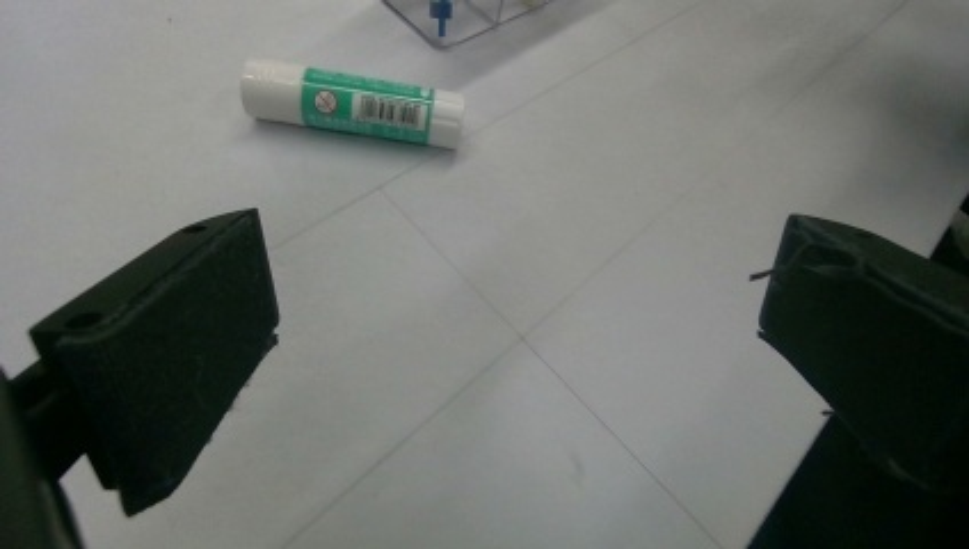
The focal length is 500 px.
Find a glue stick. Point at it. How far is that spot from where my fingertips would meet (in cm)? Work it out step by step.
Where the fingertips would meet: at (506, 253), depth ~ 10.8 cm
Glue stick: at (293, 94), depth ~ 21.2 cm
Ahead = object depth - fingertip depth = 21.2 - 10.8 = 10.4 cm
Right of the fingertips ~ -8.7 cm
Down from the fingertips ~ -7.3 cm
Total distance = sqrt(ahead**2 + right**2 + down**2) = sqrt(10.4**2 + (-8.7)**2 + (-7.3)**2) = 15.4 cm
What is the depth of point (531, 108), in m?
0.262
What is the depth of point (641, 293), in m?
0.218
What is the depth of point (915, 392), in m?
0.061
